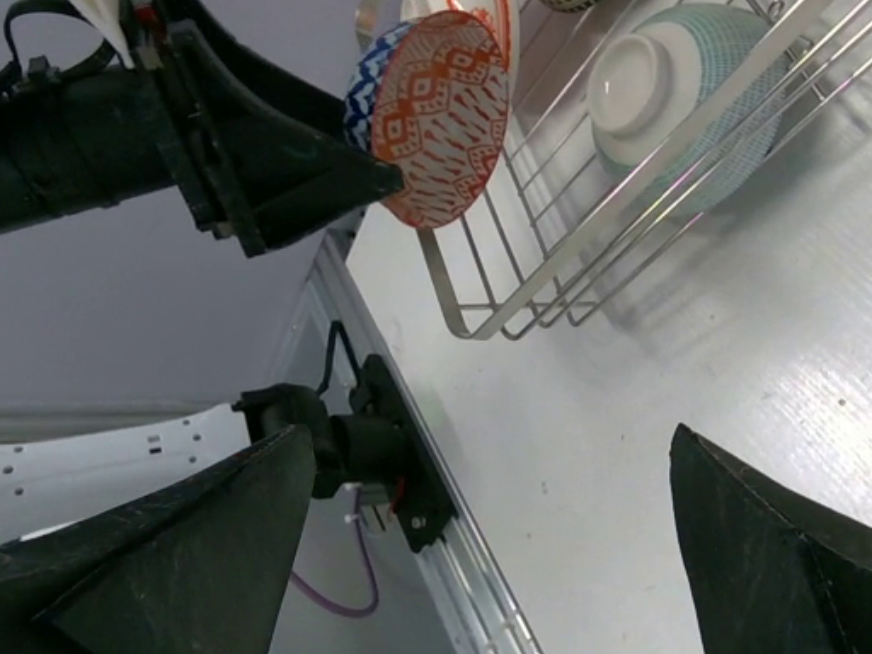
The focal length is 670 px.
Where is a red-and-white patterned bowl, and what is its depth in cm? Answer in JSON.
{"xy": [443, 99], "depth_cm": 34.7}
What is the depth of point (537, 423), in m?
0.498
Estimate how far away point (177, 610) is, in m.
0.091
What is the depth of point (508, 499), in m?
0.520
